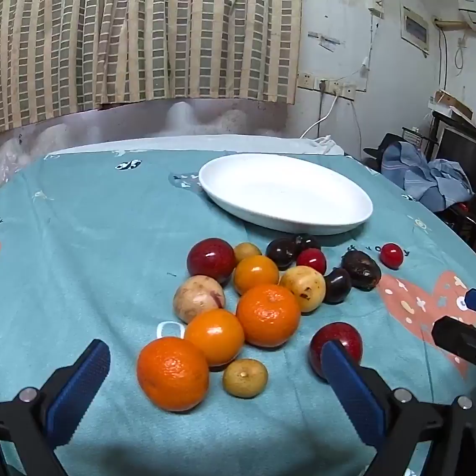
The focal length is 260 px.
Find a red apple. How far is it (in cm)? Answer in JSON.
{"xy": [211, 256], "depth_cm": 20.7}
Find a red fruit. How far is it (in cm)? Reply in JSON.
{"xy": [314, 259], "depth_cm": 22.1}
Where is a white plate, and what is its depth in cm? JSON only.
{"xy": [276, 192], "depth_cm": 37.7}
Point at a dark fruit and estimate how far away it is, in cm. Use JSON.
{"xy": [362, 268], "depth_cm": 22.1}
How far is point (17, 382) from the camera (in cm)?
13.4
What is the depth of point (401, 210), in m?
0.342
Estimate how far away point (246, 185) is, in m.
0.389
